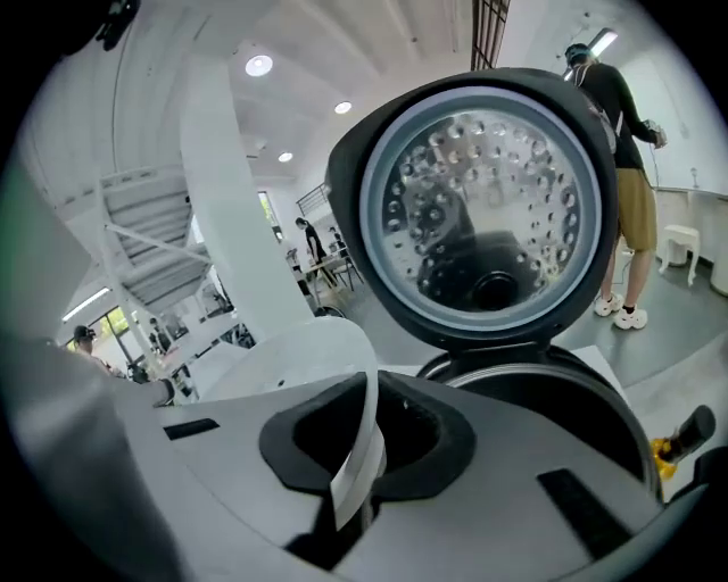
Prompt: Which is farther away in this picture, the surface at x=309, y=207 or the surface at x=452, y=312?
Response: surface at x=309, y=207

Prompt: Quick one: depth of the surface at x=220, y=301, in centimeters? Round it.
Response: 364

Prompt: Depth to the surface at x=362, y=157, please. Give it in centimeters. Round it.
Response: 12

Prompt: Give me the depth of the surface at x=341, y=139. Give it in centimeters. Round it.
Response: 12

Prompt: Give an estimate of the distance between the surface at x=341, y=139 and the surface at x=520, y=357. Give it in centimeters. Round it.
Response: 29

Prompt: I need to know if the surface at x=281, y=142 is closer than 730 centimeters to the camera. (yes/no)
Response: yes

